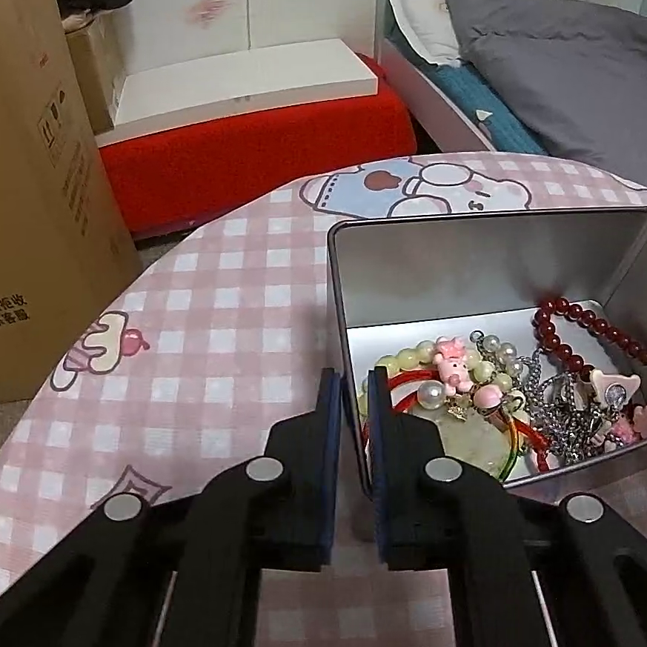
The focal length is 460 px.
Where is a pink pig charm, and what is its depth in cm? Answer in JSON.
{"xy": [451, 349], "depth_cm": 17.8}
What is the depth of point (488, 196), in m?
0.26
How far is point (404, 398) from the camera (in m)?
0.17
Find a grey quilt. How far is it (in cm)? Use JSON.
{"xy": [619, 92], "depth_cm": 83.6}
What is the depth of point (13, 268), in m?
0.60
